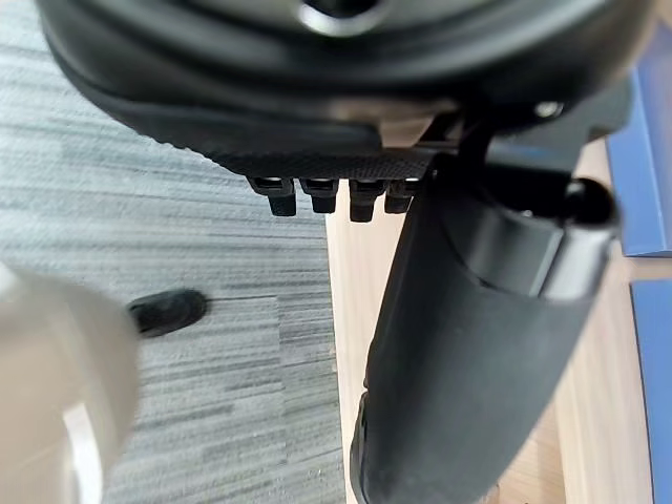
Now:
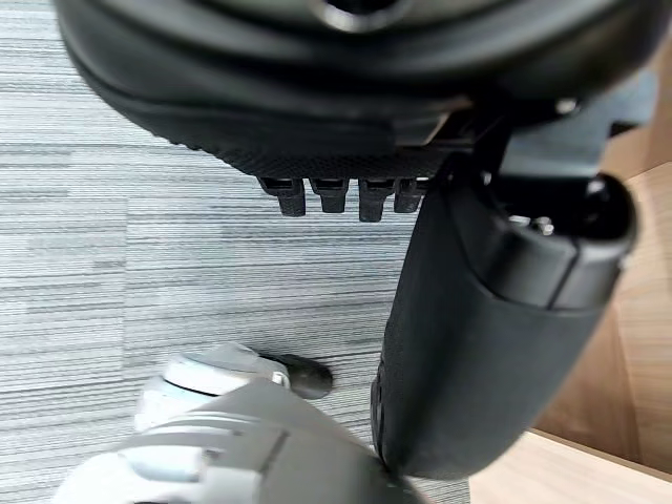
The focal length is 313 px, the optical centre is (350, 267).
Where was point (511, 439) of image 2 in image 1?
on the gripper
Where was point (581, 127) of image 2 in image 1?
moved
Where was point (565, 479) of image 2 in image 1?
hidden
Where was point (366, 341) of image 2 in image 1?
[243, 286]
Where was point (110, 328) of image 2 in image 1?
out of view
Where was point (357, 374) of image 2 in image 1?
[231, 319]
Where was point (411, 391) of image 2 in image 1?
on the gripper
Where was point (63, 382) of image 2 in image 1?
out of view
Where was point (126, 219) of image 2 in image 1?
out of view
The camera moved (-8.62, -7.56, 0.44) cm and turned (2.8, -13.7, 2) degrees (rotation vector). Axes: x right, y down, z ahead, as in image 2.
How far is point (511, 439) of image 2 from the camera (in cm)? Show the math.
Same point in image 1: it moves with the camera, so can't triangulate
Depth by eye ~ 6.2 cm
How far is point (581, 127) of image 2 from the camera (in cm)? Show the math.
Same point in image 1: it moved, so can't triangulate
Depth by eye ~ 4.6 cm
